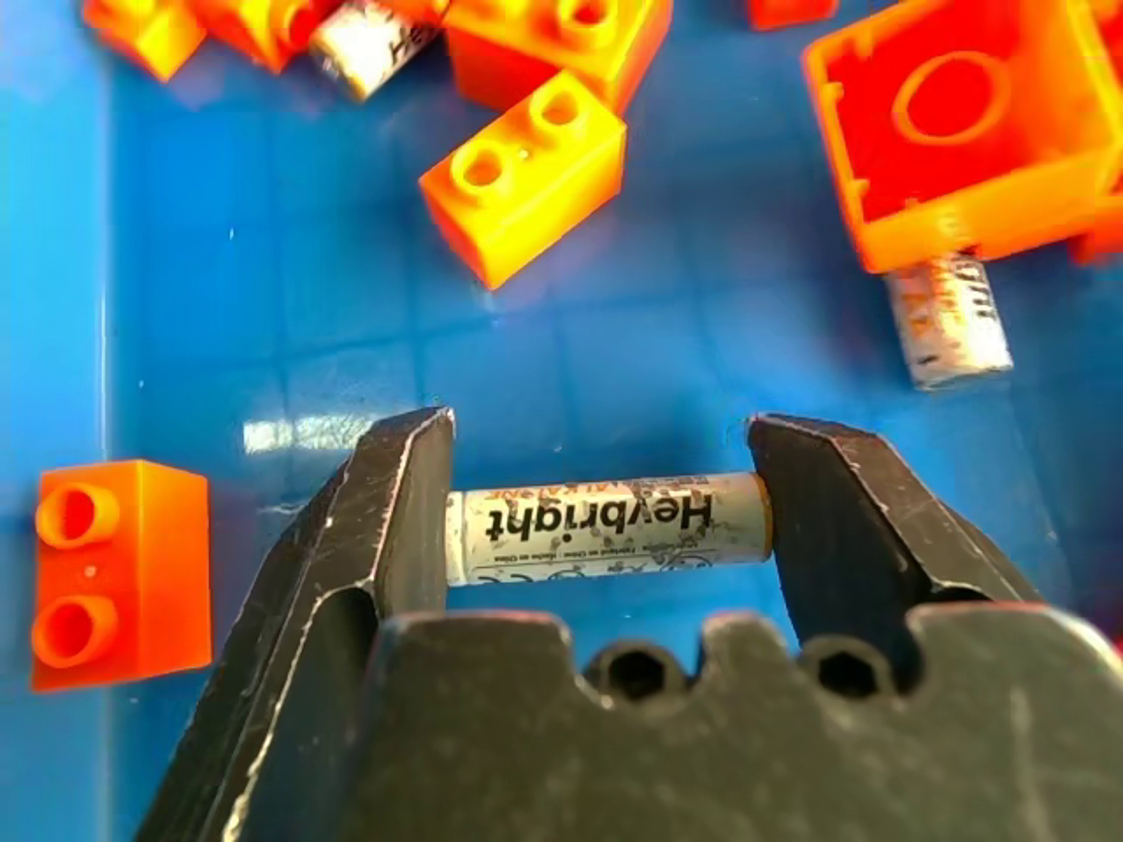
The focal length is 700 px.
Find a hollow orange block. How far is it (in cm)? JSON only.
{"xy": [123, 579], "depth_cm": 9.7}
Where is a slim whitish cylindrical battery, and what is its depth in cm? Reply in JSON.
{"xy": [574, 530], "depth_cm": 10.3}
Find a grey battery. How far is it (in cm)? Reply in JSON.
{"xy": [364, 42], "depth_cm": 12.4}
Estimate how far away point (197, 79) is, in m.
0.14
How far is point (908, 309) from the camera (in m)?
0.11
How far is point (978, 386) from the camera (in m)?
0.12
